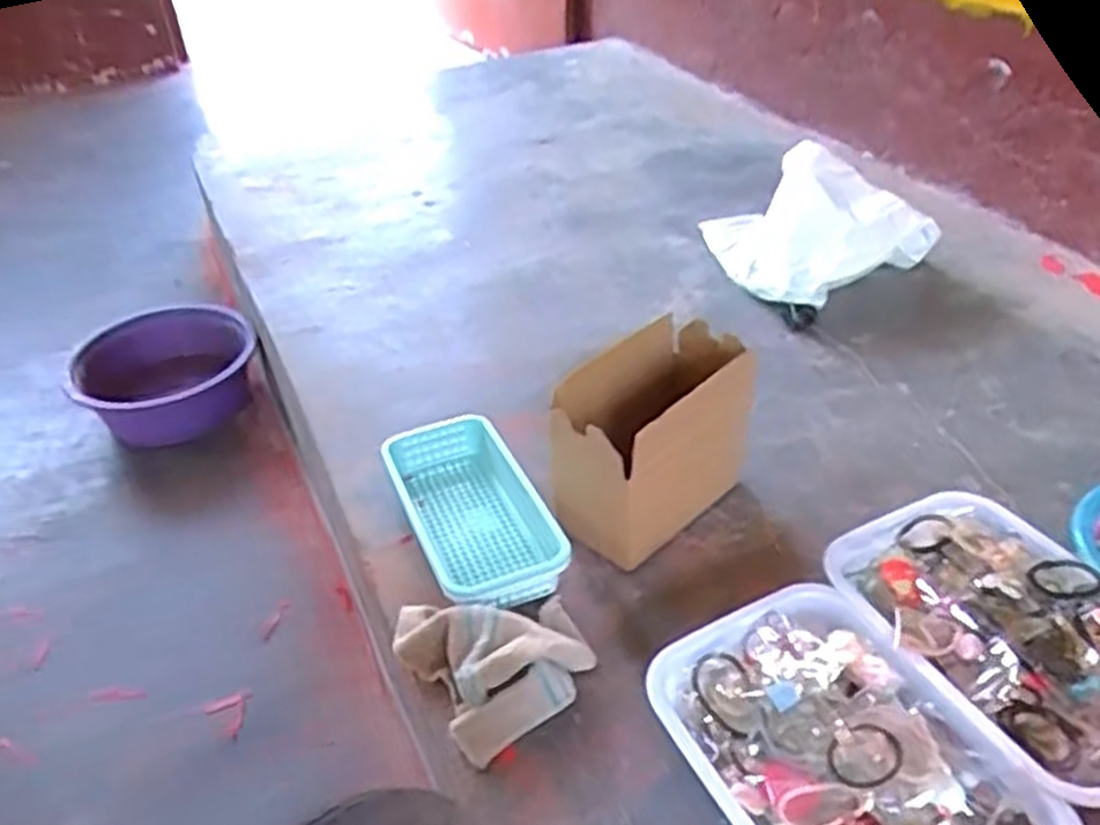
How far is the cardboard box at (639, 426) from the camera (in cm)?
87.9
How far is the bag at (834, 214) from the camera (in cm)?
128.9
